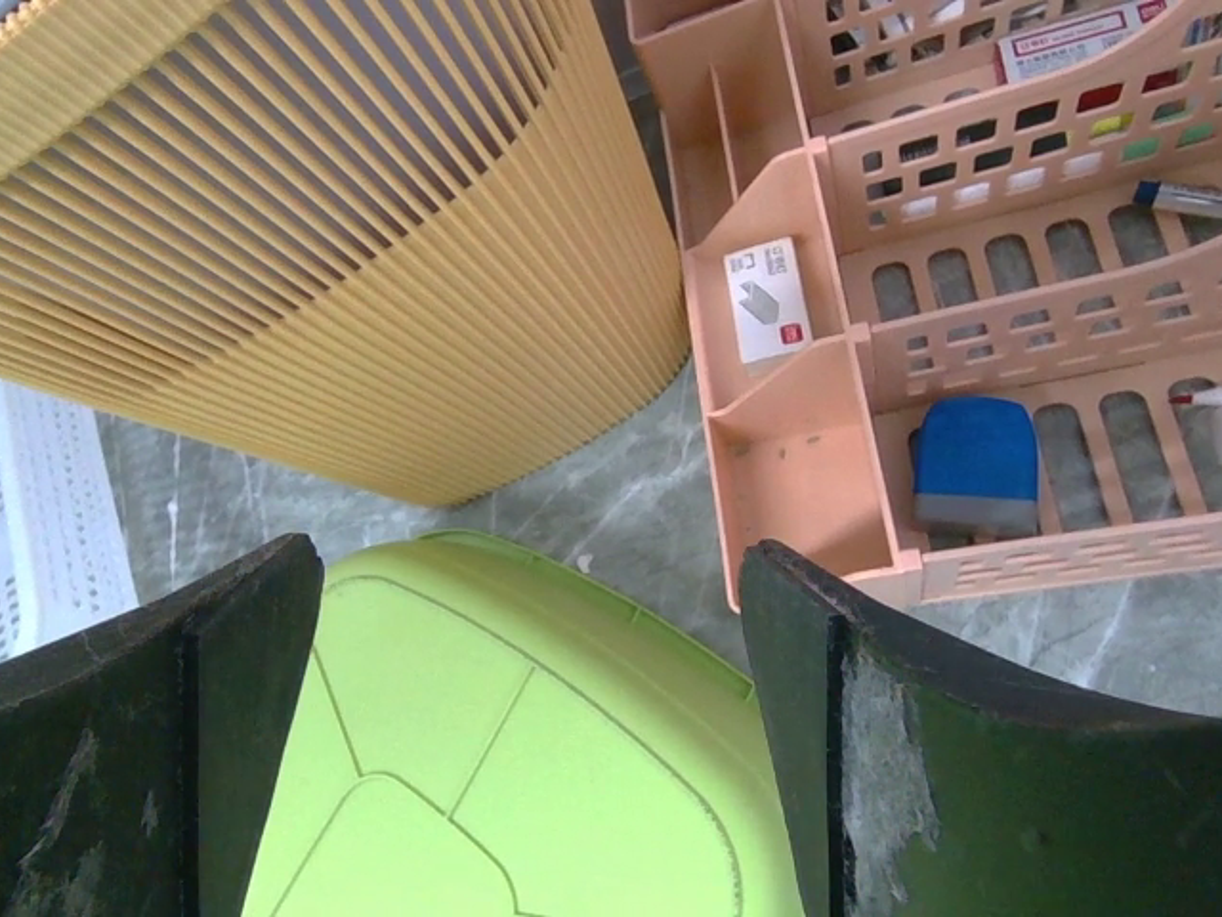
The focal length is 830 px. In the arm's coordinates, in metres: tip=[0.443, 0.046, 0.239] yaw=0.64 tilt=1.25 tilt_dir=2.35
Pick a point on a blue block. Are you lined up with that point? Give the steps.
Blue block: at (976, 467)
Going straight down, the gripper lands at: (757, 676)
Gap right in the image ≈ 0.094 m
Gap up in the image ≈ 0.072 m
Image right, in the arm's axes = (cos(yaw), sin(yaw)) = (cos(0.64), sin(0.64)) = (0.802, 0.597)
Image up, in the arm's axes = (-sin(yaw), cos(yaw)) = (-0.597, 0.802)
Move = gap right · image right + gap up · image up = 0.094 · (0.802, 0.597) + 0.072 · (-0.597, 0.802) = (0.032, 0.114) m
Goal = tip + move = (0.443, 0.046) + (0.032, 0.114) = (0.475, 0.160) m
Distance to move = √(0.032² + 0.114²) = 0.118 m
Lined up (within 0.02 m)? 0.118 ≥ 0.02, so no
